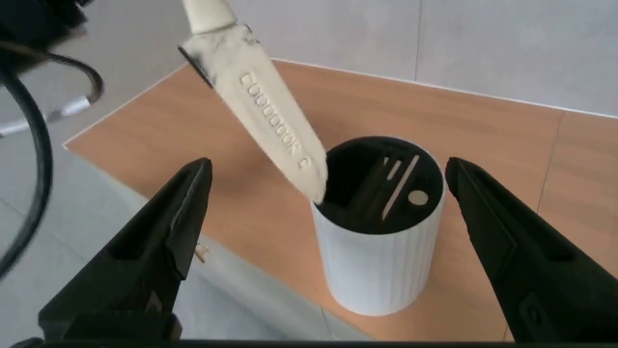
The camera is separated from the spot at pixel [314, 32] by 838 mm.
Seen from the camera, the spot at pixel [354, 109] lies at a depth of 773 mm.
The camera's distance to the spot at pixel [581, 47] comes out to 543 mm.
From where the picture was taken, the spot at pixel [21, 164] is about 826 mm away.
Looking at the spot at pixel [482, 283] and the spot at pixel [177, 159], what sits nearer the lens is the spot at pixel [482, 283].
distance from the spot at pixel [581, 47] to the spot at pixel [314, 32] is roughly 568 mm
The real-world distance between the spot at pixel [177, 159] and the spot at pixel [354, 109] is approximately 450 mm.
